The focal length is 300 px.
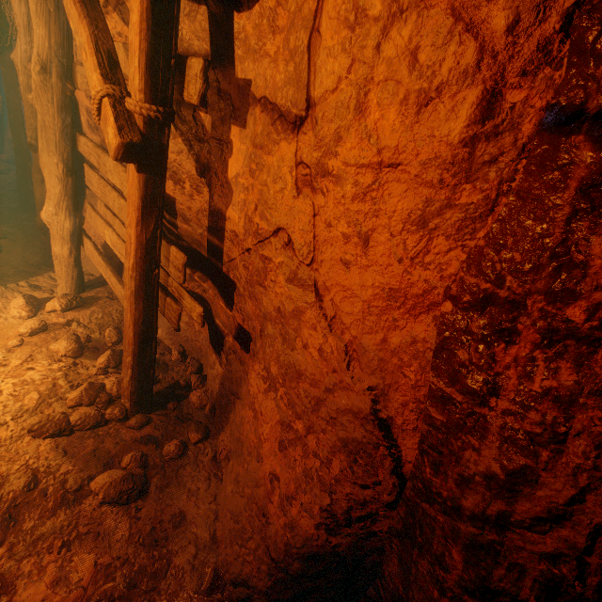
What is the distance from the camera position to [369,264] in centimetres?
158

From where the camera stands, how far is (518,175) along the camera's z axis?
3.53 ft

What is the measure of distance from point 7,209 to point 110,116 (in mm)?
6925

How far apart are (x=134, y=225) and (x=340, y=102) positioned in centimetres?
171

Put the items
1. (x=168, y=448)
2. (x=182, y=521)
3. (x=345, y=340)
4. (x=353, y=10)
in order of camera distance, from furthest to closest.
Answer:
(x=168, y=448)
(x=182, y=521)
(x=345, y=340)
(x=353, y=10)

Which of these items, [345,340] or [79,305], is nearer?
[345,340]

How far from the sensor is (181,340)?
4.34 meters

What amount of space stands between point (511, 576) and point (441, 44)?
2046 mm

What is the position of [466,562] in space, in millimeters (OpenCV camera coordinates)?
(709, 1124, 1292)

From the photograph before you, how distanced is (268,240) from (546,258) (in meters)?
1.65

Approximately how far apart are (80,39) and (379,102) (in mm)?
2053

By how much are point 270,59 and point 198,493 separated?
3506mm

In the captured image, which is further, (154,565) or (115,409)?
(115,409)

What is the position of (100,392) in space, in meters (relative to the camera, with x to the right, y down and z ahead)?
(-2.15, 0.98, 3.22)

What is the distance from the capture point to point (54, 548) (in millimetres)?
2270

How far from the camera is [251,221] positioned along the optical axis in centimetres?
233

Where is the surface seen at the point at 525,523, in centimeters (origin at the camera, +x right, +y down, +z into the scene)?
(84, 83, 112)

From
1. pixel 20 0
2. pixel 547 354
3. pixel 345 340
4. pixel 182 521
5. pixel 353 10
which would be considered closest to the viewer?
pixel 547 354

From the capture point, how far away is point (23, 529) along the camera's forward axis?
7.57 feet

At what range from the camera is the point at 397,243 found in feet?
4.69

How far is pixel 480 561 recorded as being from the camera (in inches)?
49.0

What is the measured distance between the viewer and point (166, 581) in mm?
2295

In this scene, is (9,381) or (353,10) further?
(9,381)
